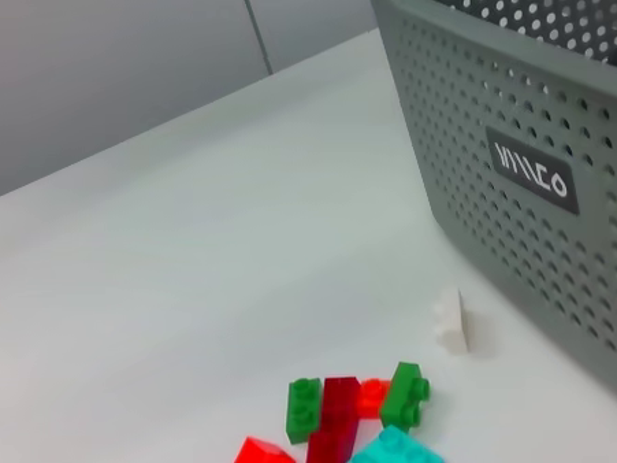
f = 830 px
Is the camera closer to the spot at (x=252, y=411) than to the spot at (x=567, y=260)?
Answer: No
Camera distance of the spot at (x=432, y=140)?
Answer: Approximately 404 millimeters
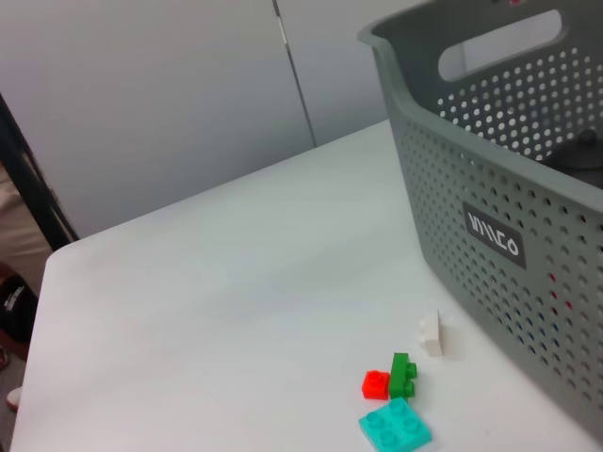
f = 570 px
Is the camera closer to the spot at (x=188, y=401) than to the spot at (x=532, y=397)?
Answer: No
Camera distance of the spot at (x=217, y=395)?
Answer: Approximately 410 millimeters
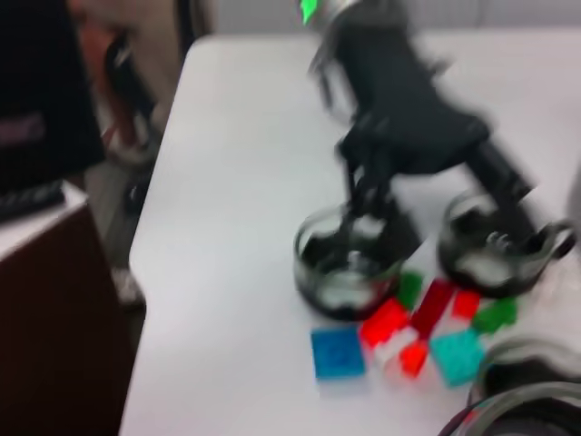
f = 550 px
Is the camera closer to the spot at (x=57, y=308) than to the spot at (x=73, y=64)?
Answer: No
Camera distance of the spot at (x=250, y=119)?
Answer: Approximately 559 millimeters
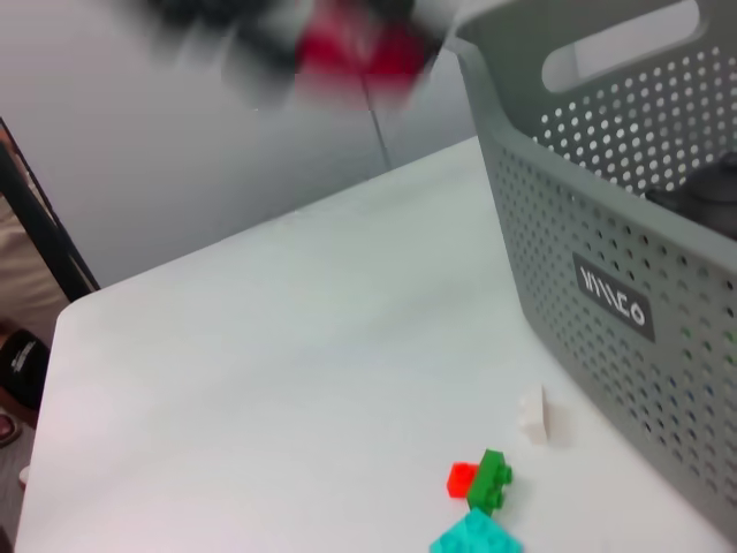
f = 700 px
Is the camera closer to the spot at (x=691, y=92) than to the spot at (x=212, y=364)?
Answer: Yes
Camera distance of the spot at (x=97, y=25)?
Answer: Approximately 695 millimeters
